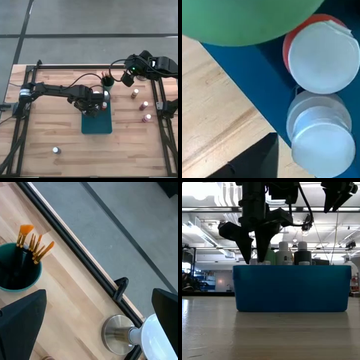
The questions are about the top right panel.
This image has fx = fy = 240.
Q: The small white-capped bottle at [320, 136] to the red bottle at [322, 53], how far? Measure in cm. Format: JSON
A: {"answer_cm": 3.4}
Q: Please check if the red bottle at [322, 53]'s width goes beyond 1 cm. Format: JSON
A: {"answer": true}
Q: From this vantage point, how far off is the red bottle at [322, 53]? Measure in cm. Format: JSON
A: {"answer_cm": 8.9}
